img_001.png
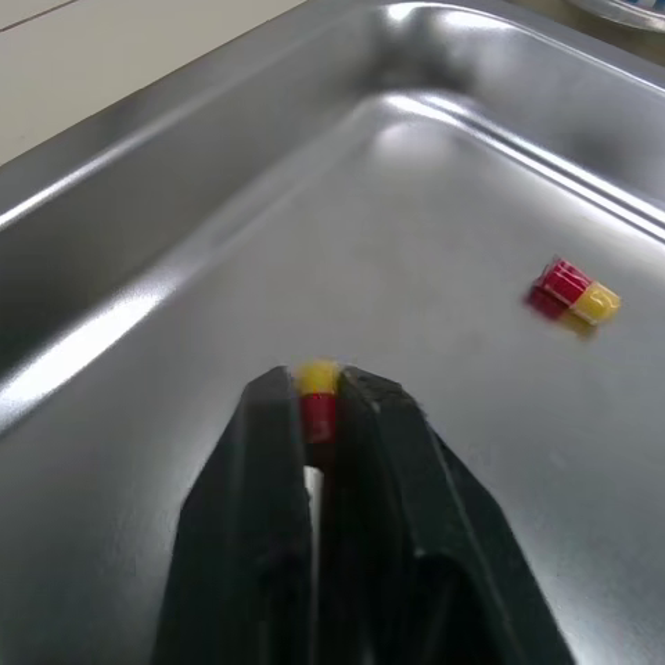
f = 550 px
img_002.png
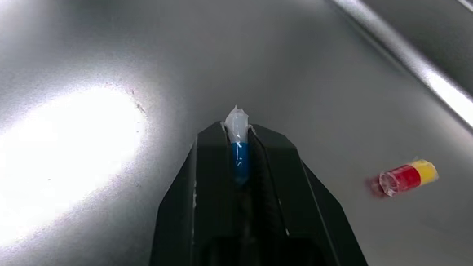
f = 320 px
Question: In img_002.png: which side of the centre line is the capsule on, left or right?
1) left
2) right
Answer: 2

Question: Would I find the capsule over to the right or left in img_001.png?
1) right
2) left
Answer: 1

